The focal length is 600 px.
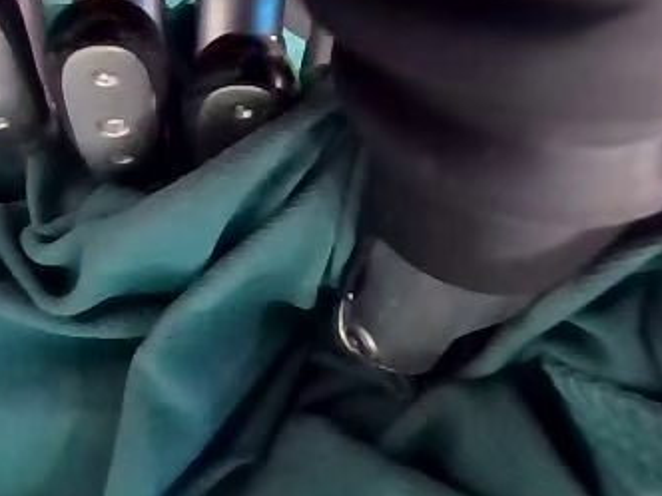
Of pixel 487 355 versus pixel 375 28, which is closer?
pixel 375 28

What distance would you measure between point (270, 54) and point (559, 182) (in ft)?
0.157

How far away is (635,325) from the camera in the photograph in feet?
0.287

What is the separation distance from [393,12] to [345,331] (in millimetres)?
52

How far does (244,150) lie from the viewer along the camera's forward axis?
8.8 cm

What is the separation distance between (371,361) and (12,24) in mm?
78

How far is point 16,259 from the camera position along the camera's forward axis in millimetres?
90

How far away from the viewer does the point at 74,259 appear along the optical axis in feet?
0.287

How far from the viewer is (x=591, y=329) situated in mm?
88

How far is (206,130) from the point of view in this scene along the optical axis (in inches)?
3.74

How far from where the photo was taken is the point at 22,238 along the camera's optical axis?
0.091 metres

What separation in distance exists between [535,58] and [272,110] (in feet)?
0.144

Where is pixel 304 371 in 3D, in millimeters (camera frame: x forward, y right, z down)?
(100, -5, 20)

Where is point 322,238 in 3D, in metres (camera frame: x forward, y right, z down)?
(0.092, -0.002, -0.002)

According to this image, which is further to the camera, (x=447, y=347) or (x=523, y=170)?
(x=447, y=347)

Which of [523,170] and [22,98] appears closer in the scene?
[523,170]

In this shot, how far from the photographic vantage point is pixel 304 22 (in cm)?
10.2

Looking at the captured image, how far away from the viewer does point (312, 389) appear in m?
0.100

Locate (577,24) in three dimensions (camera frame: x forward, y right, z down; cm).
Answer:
(5.7, 2.2, -2.0)
